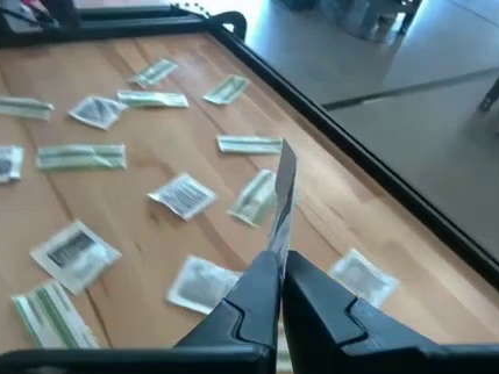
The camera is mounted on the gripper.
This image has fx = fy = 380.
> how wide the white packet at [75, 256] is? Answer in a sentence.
My estimate is 2 inches.
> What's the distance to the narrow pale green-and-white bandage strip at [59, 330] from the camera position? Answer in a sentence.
The depth is 11 inches.
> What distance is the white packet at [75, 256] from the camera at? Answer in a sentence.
Its depth is about 13 inches.
